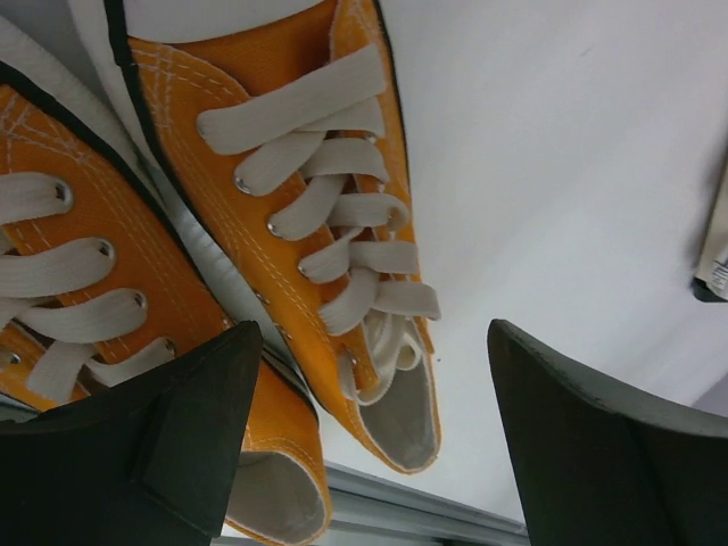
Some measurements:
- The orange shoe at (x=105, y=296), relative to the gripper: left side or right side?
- left
